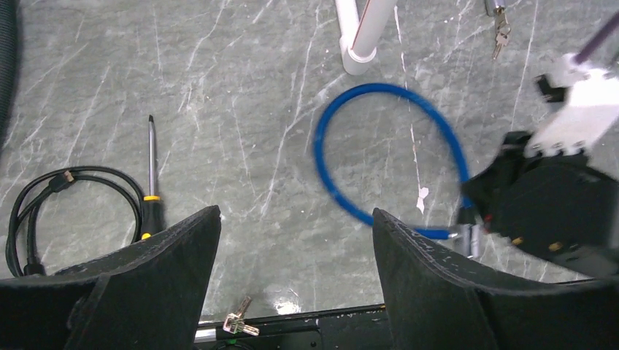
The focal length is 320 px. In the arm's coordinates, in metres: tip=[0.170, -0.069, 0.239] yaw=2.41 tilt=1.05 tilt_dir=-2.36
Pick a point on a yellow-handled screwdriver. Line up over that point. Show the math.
Yellow-handled screwdriver: pixel (153, 222)
Where the gripper would land: (281, 221)
Error right in the picture ≈ -0.142 m
Error up in the picture ≈ -0.004 m
Picture right, in the arm's axes = (cos(yaw), sin(yaw)) = (cos(2.41), sin(2.41)) = (-0.744, 0.668)
Picture up, in the arm's axes = (-sin(yaw), cos(yaw)) = (-0.668, -0.744)
Move = error right × picture right + error up × picture up = -0.142 × (-0.744, 0.668) + (-0.004) × (-0.668, -0.744) = (0.108, -0.092) m
New position = tip + move = (0.170, -0.069) + (0.108, -0.092) = (0.278, -0.161) m
Distance to move = √(0.108² + (-0.092)²) = 0.142 m
Lined up already (within 0.02 m)? 0.142 ≥ 0.02, so no
